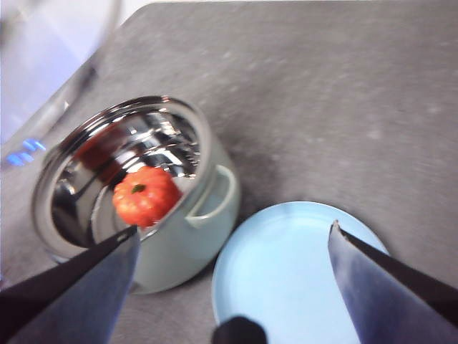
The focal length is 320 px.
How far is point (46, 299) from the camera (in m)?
0.074
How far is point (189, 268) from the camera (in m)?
0.380
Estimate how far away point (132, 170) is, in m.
0.498
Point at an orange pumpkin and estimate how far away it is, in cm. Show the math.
Location: (147, 193)
Edge pixels: (122, 218), (167, 172)
Size in pixels = sqrt((167 - 122)^2 + (218 - 172)^2) = 64 px
Physical size: about 7.8 cm
Depth = focal length * physical size / size in pixels = 320 * 7.8 / 64 = 39.0 cm
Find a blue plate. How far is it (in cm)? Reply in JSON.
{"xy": [274, 279], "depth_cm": 38.6}
